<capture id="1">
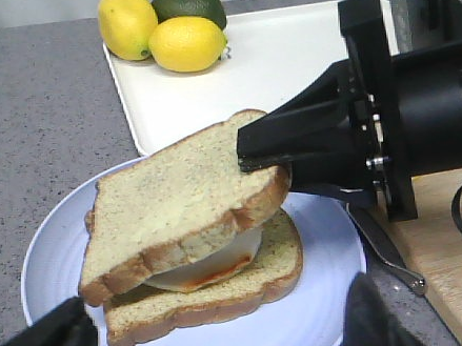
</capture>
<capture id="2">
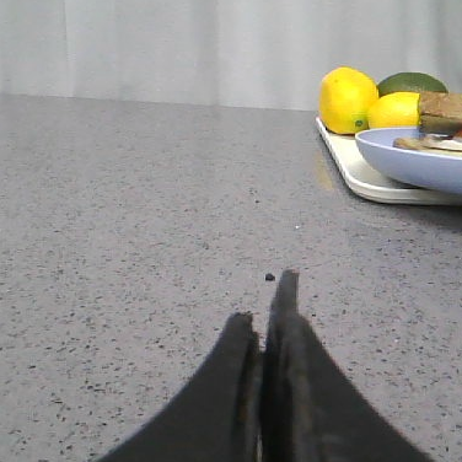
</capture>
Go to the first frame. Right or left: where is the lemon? left
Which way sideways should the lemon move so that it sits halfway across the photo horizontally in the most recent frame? left
